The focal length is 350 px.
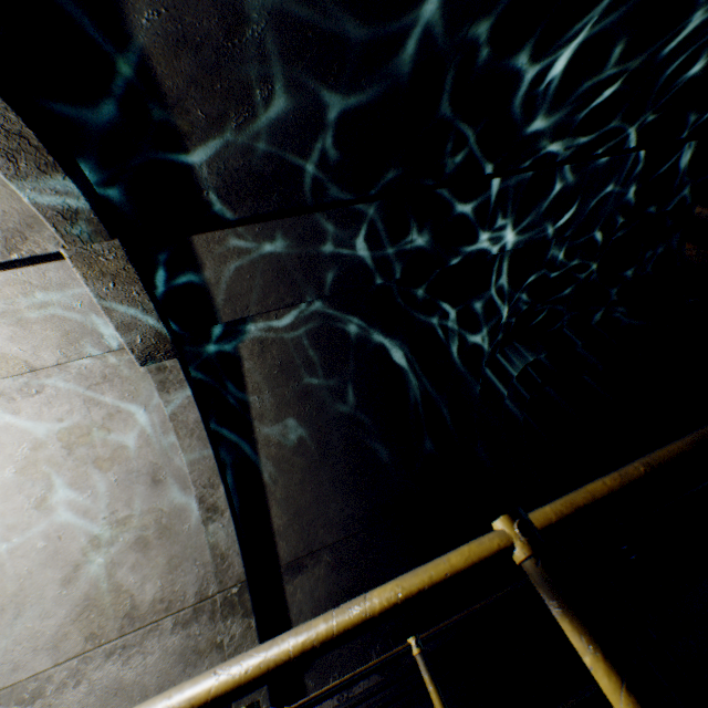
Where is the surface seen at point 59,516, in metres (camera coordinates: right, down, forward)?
(-2.62, 1.44, 3.15)

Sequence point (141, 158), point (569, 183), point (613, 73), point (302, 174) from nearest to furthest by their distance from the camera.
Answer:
1. point (141, 158)
2. point (302, 174)
3. point (613, 73)
4. point (569, 183)

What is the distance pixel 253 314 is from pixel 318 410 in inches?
48.8

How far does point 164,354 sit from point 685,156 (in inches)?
228

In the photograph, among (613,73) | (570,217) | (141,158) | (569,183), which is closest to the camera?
(141,158)

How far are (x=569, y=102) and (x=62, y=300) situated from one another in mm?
4167

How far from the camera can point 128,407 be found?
321 cm

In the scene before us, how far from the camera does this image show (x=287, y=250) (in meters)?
2.87

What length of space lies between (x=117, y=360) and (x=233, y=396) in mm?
1025

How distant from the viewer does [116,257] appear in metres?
2.29

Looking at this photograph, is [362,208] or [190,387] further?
[190,387]

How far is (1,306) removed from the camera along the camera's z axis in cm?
235

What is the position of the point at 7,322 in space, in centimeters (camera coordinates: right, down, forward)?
(-238, -22, 243)

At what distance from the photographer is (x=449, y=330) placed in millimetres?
4117

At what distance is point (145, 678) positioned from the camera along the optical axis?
2.84m

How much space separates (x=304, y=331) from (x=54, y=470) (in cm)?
252

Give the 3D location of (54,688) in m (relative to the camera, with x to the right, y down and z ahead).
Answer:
(-2.36, 2.64, 2.79)

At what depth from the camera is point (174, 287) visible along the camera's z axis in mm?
2711

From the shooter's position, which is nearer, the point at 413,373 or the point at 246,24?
the point at 246,24

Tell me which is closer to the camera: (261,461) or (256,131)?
(256,131)

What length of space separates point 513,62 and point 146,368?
11.5 feet

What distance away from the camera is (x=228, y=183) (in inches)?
95.2

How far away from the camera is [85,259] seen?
2232mm
